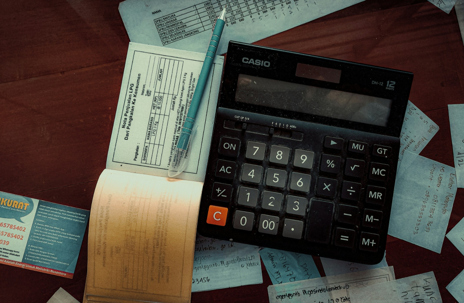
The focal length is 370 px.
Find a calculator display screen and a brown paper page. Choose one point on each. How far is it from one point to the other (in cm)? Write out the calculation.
Calculator display screen: at (313, 99), depth ~ 34.6 cm
Brown paper page: at (142, 238), depth ~ 34.5 cm
Offset in the image plane ~ 20.8 cm
Depth offset = 34.6 - 34.5 = 0.1 cm
Straight-line distance = sqrt(offset in the image plane**2 + depth offset**2) = sqrt(20.8**2 + 0.1**2) = 20.8 cm
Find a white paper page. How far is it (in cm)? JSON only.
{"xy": [161, 111], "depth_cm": 37.4}
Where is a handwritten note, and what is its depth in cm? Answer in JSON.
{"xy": [422, 201], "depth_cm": 37.5}
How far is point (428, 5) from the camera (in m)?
0.384
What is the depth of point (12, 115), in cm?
37.5
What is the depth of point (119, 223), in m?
0.345
